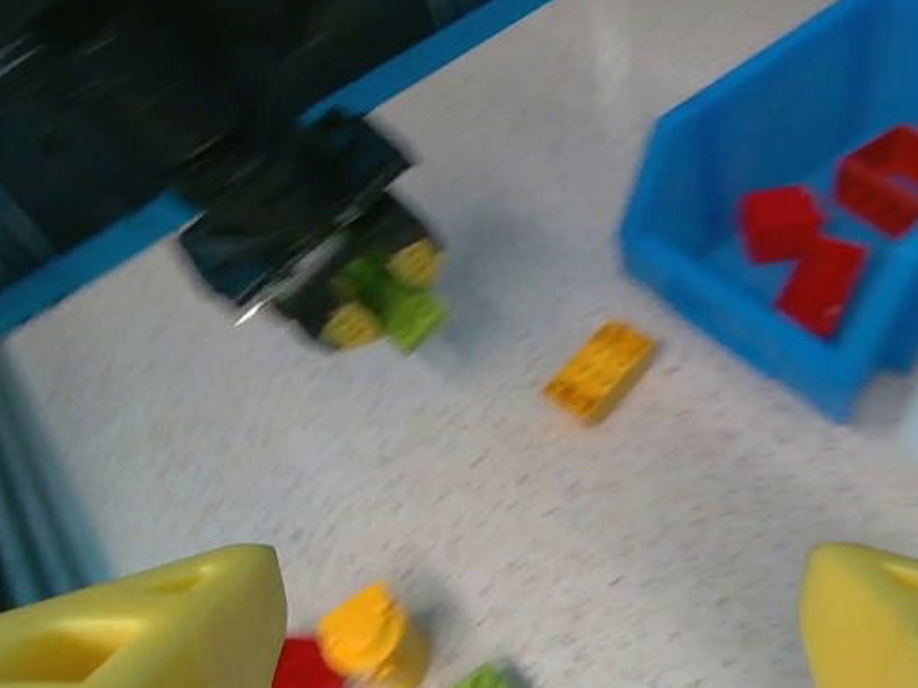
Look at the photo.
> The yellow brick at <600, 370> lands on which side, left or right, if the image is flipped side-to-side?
left
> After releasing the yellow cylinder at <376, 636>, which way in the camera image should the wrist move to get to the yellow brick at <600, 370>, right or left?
right
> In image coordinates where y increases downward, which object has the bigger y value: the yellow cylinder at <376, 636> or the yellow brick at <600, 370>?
the yellow cylinder
